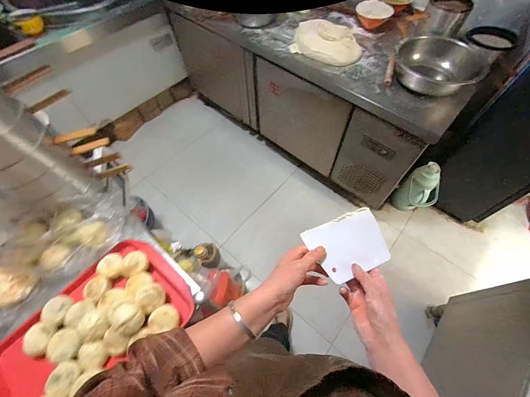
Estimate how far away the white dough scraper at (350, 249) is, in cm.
40.1
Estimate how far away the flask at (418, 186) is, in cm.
142.1
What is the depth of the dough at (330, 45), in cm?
113.7
